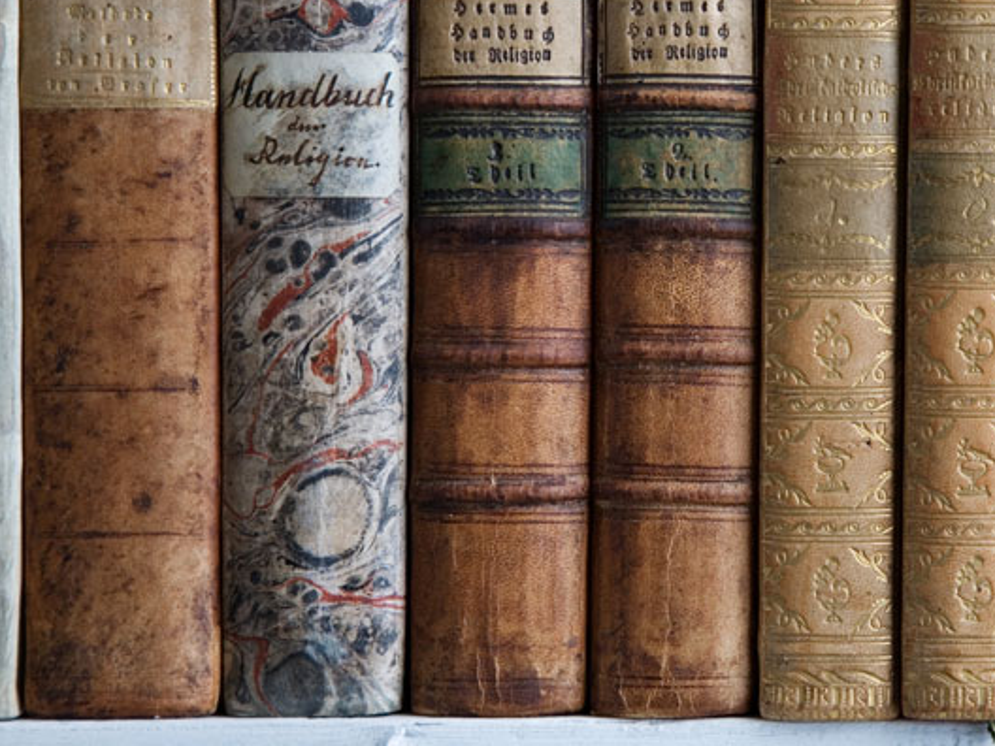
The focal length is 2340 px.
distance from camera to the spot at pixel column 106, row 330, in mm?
497
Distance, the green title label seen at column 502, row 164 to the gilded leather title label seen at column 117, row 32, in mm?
86
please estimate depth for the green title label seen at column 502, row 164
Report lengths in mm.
501
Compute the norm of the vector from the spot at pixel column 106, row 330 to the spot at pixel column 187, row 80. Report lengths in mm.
56
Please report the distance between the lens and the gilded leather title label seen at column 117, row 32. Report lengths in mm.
497
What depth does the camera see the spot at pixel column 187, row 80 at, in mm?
498
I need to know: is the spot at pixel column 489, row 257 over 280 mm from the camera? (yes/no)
yes
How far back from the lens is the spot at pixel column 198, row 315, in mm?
499
